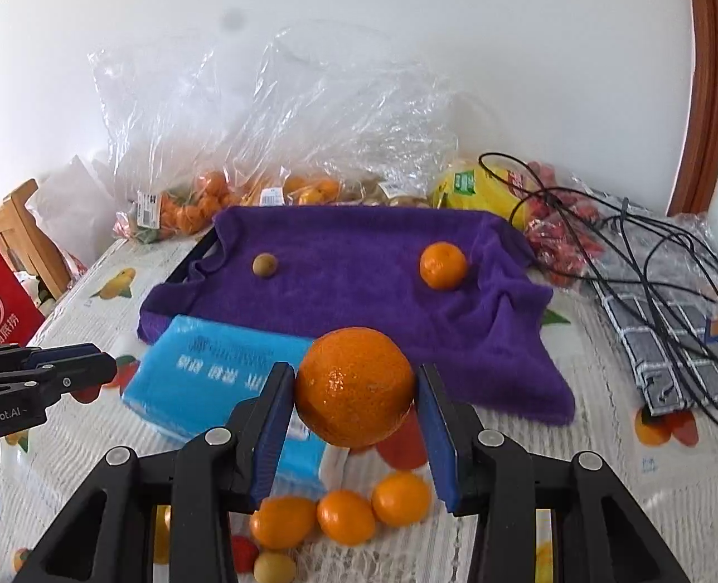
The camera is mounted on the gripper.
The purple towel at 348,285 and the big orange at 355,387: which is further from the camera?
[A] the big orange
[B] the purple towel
[B]

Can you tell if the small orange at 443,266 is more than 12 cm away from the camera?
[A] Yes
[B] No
[A]

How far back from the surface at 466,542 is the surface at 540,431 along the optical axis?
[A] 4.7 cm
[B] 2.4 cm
[A]

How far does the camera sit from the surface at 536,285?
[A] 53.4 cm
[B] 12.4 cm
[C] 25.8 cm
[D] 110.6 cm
[C]

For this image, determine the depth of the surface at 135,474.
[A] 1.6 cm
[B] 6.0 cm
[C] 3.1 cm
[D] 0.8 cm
[B]

